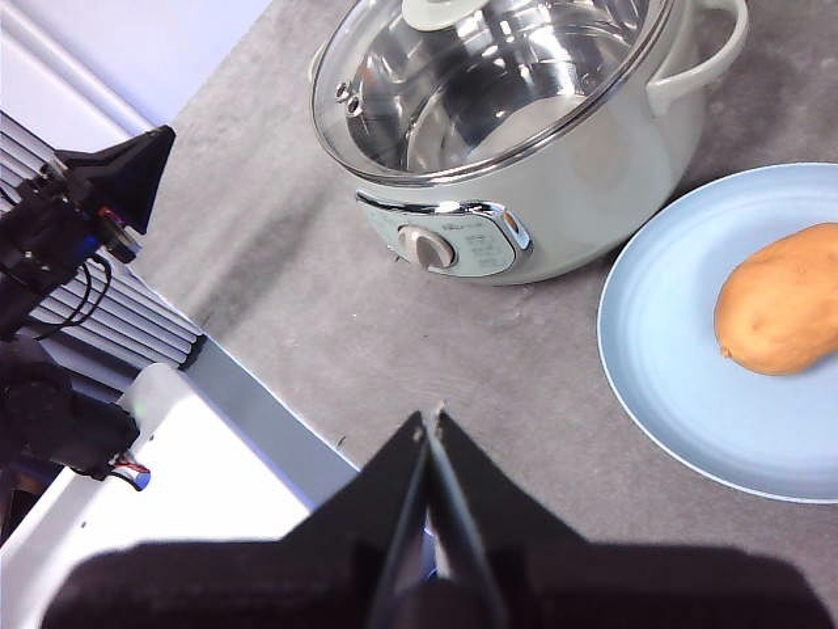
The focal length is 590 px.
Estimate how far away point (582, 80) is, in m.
0.453
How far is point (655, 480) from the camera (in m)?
0.333
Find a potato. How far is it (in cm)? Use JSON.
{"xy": [778, 298], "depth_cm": 29.4}
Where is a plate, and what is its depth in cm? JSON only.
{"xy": [757, 433], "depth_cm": 31.7}
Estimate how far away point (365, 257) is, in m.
0.518
